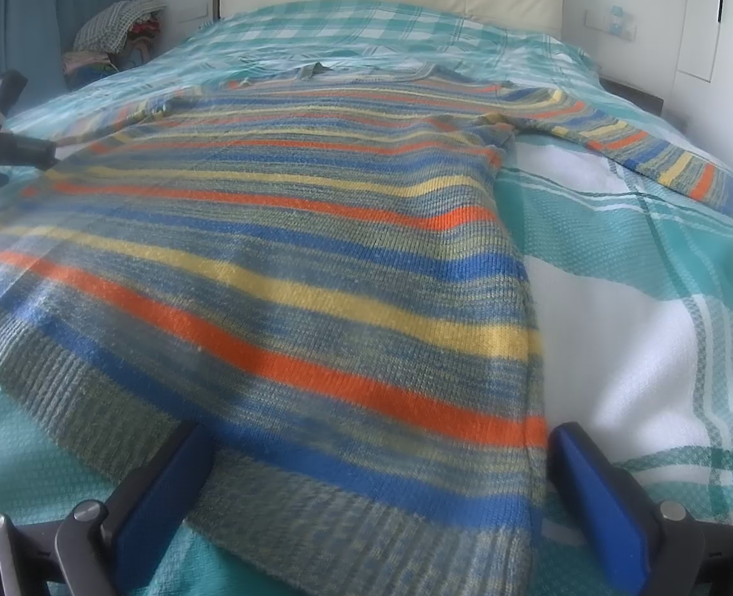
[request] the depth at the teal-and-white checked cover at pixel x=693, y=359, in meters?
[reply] 0.107
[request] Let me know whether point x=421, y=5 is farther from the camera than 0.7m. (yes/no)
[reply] Yes.
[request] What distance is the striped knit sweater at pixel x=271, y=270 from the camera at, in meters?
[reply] 0.150
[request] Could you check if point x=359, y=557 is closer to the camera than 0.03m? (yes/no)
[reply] No.
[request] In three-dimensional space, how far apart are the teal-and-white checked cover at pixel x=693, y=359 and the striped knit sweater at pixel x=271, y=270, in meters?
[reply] 0.167
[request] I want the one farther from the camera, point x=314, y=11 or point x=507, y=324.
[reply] point x=314, y=11
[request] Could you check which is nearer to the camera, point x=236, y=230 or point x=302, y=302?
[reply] point x=302, y=302
